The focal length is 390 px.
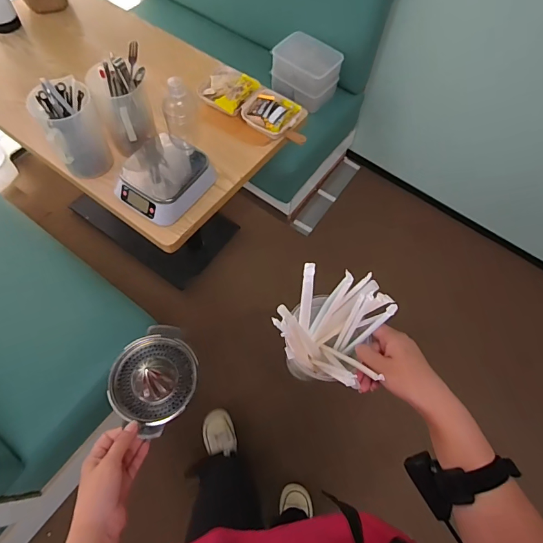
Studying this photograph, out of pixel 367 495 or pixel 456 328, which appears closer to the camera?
pixel 367 495

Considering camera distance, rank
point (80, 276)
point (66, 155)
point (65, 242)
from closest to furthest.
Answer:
point (66, 155) < point (80, 276) < point (65, 242)

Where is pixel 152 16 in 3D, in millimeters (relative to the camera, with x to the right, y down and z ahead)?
(-569, -1222, 1856)

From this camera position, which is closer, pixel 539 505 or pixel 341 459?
pixel 341 459

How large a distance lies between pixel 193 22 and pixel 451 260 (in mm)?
1728

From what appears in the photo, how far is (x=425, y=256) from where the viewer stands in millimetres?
1889

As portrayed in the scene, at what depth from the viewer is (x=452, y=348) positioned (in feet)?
6.80

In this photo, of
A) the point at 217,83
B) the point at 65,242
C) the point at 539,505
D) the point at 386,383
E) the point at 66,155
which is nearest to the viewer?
the point at 386,383

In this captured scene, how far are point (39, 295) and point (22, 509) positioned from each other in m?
0.63

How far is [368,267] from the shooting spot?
189.0 cm

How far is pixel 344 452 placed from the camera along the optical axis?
138.3 cm

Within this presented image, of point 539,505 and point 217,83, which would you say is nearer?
point 217,83

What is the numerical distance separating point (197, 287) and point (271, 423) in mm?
623

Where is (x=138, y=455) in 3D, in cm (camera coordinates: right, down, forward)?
(-19.5, 27.0, 56.9)

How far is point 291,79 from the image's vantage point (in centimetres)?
142.0

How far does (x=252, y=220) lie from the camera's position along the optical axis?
5.783ft

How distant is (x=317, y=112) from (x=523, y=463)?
1.98 meters

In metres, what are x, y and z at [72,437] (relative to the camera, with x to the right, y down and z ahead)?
(-0.569, 0.475, 1.104)

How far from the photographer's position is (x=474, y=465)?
1.377 feet

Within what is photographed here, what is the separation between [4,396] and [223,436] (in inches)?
25.95

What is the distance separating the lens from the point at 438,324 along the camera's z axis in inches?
82.07

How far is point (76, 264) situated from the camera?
47.26 inches

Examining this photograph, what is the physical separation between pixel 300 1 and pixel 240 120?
0.96 metres
